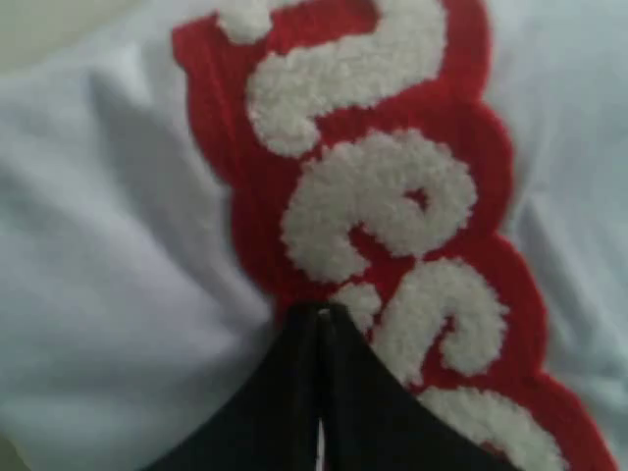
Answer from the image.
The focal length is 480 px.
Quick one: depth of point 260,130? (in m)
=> 0.112 metres.
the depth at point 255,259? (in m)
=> 0.114 metres.
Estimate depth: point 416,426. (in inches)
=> 2.7 inches.
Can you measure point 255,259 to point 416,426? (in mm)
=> 57 millimetres.
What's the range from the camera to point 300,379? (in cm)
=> 8.4 centimetres.
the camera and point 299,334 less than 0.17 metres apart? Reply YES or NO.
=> YES.
